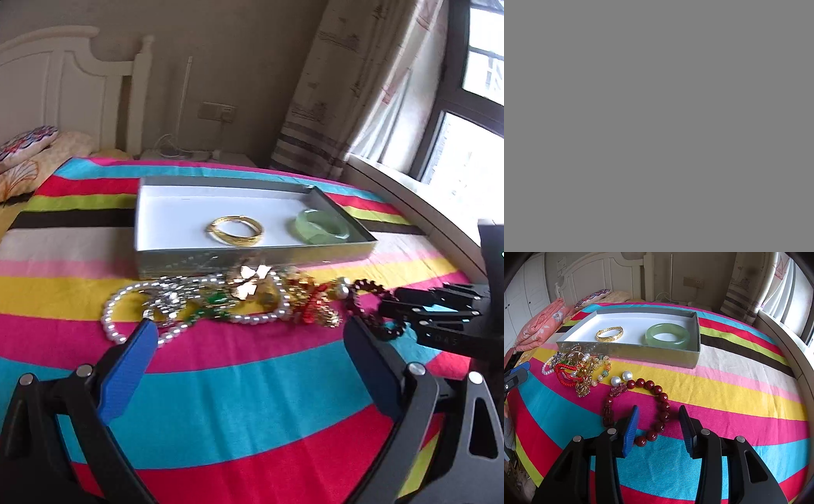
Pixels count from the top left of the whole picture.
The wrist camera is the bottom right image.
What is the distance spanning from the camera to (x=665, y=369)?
164 mm

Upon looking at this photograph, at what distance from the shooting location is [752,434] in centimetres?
10.2

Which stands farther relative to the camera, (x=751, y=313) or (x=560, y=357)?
(x=751, y=313)

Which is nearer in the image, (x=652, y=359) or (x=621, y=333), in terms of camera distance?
(x=652, y=359)

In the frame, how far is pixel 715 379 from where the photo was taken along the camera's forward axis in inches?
6.09

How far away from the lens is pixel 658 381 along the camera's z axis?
151 mm

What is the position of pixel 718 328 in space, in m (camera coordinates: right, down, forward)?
(0.149, -0.132, 0.259)

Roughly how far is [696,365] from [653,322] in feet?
0.510

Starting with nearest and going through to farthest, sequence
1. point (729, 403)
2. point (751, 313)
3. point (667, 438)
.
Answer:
point (667, 438)
point (729, 403)
point (751, 313)

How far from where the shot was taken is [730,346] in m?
0.209

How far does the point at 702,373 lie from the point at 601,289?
4.462 ft

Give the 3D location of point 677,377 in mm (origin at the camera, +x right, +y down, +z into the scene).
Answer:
(23, -4, 156)

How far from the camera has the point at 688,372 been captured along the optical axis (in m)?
0.162

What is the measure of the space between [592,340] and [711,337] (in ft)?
0.828

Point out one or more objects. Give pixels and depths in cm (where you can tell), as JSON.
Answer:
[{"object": "grey tray", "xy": [639, 353], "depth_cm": 16.0}, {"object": "red bead bracelet", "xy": [659, 391]}, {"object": "gold bangle", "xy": [610, 333]}]

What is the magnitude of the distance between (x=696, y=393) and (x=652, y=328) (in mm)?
137

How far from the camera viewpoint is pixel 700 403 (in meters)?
0.132

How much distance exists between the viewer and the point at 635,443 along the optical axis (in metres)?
0.101
